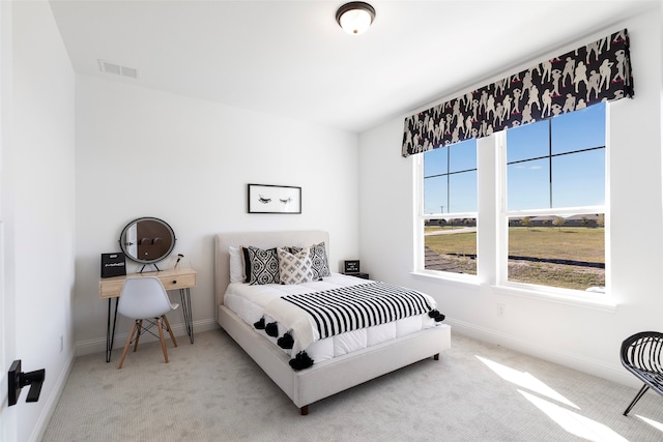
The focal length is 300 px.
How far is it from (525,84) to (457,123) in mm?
734

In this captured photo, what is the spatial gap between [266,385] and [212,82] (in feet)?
9.86

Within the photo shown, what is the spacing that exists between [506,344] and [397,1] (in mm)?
3209

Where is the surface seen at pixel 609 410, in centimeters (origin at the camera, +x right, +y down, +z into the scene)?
(187, 128, 204)

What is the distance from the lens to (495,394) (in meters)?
2.25

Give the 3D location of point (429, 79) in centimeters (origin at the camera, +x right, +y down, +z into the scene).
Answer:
(103, -150, 319)

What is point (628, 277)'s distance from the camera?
233 cm

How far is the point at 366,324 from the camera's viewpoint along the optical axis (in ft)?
7.71

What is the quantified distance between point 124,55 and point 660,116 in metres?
4.31

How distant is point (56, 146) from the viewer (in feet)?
7.57

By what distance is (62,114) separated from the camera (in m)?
2.52

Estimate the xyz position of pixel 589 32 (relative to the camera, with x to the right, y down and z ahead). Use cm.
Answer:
(210, -153, 246)

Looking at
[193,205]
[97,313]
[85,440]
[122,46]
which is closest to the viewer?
[85,440]

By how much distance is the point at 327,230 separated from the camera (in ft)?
15.5

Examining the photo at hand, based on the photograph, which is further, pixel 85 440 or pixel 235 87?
pixel 235 87

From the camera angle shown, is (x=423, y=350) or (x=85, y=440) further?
(x=423, y=350)

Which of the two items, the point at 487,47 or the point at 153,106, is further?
the point at 153,106

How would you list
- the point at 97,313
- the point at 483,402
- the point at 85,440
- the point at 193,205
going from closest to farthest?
the point at 85,440 < the point at 483,402 < the point at 97,313 < the point at 193,205

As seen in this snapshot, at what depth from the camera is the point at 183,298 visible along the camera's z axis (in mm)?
3502

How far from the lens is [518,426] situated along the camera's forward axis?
1908 mm

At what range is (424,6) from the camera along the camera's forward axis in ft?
6.98

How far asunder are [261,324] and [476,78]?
3.23 meters

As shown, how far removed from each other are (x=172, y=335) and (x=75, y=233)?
137 cm
